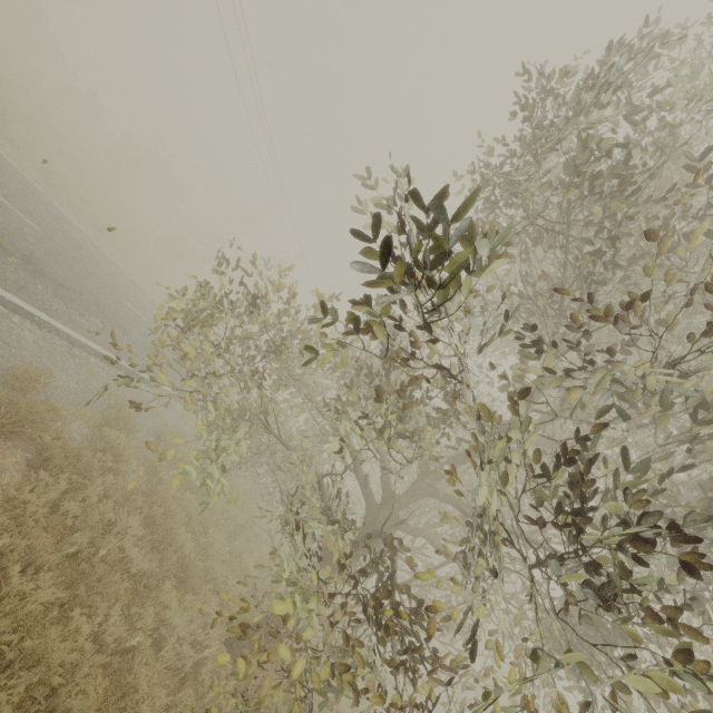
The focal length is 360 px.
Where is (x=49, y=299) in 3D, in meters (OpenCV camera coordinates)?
(-6.86, -1.28, 7.97)

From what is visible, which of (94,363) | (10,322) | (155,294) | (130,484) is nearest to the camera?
(130,484)

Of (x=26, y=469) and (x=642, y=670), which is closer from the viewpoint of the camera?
(x=642, y=670)

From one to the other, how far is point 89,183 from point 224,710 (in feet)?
79.8

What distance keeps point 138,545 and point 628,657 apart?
7039mm

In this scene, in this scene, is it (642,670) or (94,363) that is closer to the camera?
(642,670)

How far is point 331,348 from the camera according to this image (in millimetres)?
2836

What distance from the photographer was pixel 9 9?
88.2 ft

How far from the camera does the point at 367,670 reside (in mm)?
3973

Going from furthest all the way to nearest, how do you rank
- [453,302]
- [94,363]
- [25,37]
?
[25,37] → [94,363] → [453,302]

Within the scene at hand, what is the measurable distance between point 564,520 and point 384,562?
2.64m

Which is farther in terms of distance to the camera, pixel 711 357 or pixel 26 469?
pixel 26 469

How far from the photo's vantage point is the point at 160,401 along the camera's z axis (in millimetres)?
10875

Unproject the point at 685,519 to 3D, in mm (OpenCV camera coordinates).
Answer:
(2426, 1203, 2627)

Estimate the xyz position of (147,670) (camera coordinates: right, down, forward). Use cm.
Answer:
(-262, 393, 447)

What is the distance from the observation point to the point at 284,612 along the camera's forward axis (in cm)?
329

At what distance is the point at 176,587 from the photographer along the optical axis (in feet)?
21.8

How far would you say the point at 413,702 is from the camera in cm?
338

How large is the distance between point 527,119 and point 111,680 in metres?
8.45

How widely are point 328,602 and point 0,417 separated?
4.91 meters
